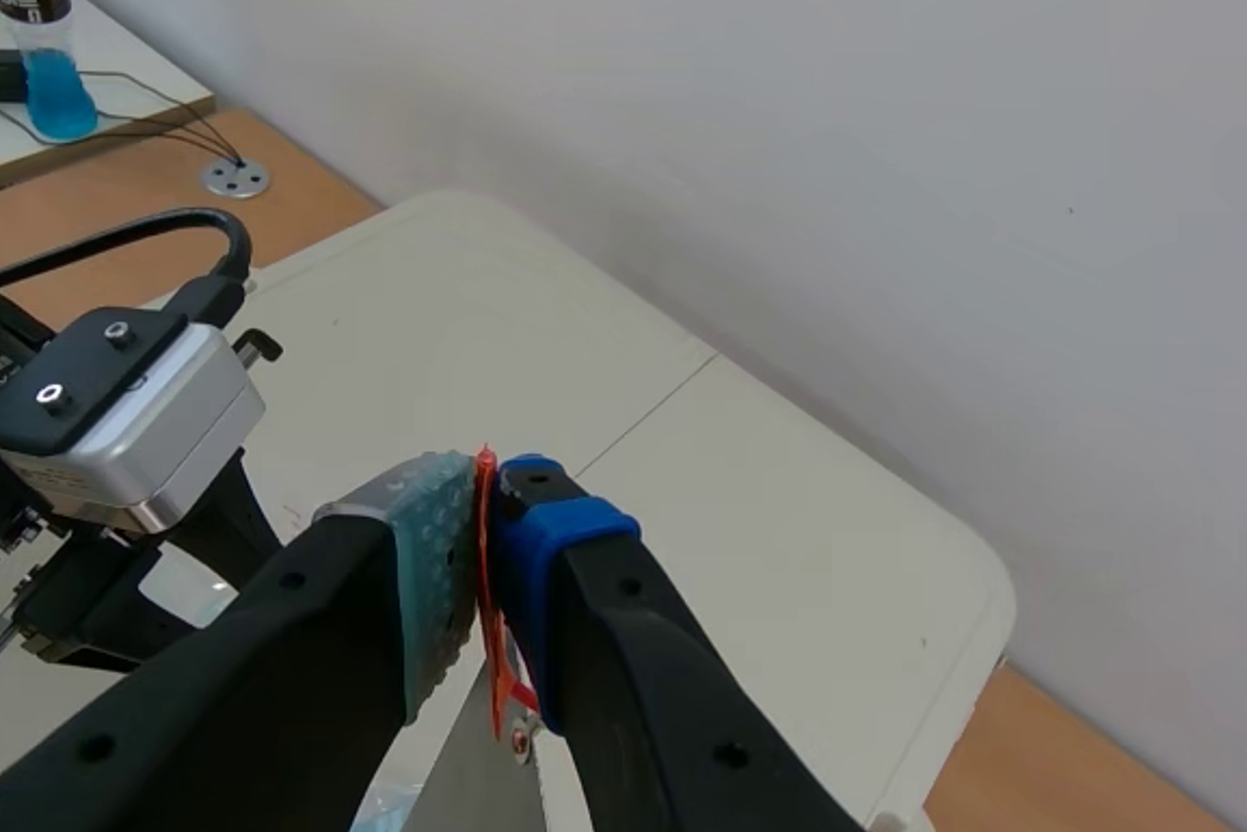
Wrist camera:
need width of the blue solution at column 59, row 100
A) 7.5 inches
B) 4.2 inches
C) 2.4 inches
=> C
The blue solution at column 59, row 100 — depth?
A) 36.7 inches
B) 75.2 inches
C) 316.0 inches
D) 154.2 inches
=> A
